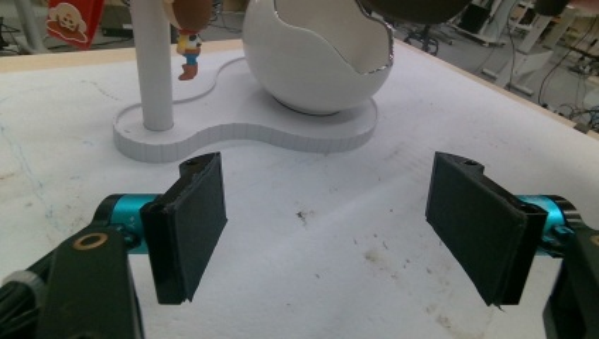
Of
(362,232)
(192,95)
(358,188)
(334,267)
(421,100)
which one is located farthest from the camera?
(421,100)

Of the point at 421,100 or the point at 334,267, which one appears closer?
the point at 334,267

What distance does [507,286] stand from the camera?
0.239 feet

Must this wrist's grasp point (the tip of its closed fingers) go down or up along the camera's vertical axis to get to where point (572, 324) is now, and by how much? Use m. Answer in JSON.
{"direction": "down", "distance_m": 0.026}

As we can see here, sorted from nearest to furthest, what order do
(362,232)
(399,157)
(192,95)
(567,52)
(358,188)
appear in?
(362,232)
(358,188)
(192,95)
(399,157)
(567,52)

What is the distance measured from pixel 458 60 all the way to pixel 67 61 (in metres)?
3.45

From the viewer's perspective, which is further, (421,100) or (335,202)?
(421,100)

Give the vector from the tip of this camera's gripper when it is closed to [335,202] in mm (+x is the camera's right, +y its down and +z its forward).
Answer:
(16, 17, 111)

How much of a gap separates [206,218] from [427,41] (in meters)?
3.54

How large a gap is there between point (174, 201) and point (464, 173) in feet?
0.26

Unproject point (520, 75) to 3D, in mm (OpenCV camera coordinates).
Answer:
(2074, -885, 2857)

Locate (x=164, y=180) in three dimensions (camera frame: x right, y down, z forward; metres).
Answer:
(-0.089, 0.007, 0.202)

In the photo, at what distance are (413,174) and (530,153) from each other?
0.664 feet

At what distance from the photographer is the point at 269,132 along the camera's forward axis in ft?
0.84

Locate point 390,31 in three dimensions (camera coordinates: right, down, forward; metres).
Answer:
(0.085, -0.129, 0.287)

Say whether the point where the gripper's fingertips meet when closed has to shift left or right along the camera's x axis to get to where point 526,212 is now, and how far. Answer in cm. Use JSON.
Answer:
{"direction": "right", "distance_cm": 4.1}

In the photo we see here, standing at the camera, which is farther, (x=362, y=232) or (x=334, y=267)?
(x=362, y=232)

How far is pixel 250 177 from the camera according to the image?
0.733ft

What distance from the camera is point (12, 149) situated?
192 mm

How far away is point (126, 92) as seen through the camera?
0.27 meters

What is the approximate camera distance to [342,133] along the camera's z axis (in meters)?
0.28

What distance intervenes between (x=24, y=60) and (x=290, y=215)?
285 mm

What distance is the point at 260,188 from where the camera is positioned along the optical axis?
21.7 cm

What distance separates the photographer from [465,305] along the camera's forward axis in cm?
18.2

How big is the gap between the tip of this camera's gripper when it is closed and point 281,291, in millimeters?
78

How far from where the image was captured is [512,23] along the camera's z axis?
3478 millimetres

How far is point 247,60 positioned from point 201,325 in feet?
0.67
